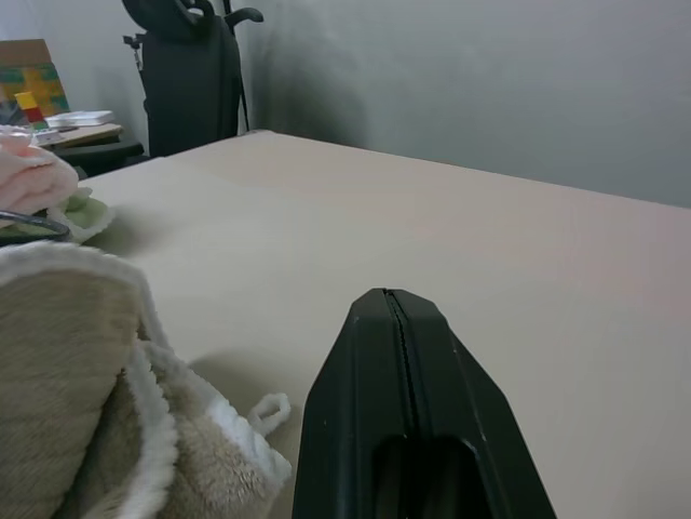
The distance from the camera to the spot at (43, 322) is 12.1 cm.
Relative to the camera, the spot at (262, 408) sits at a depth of 19.8 cm.
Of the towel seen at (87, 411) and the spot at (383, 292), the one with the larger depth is the towel seen at (87, 411).
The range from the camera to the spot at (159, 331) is 16.6 cm.
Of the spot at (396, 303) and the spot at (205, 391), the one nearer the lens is the spot at (396, 303).
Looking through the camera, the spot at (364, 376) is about 6.3 cm away.
